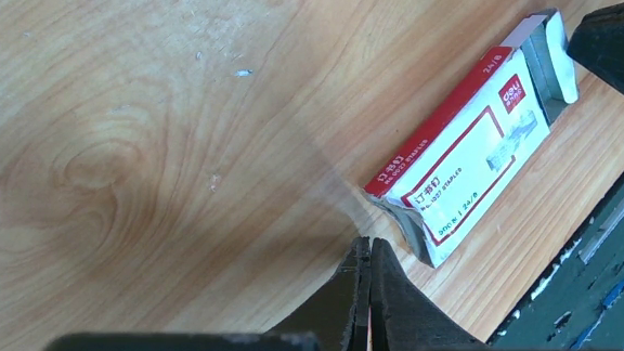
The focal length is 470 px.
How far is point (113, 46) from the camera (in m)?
0.10
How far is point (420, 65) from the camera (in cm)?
14.5
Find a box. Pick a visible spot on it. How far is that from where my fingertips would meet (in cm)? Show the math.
Where the fingertips would meet: pixel (369, 248), depth ~ 14.9 cm
Box: pixel (455, 164), depth ~ 14.9 cm
Forward = object depth - fingertip depth = 14.9 - 14.9 = 0.0 cm
Right of the fingertips ~ 2.8 cm
Down from the fingertips ~ -2.7 cm
Distance = sqrt(forward**2 + right**2 + down**2) = sqrt(0.0**2 + 2.8**2 + (-2.7)**2) = 3.9 cm
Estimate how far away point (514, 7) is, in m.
0.16
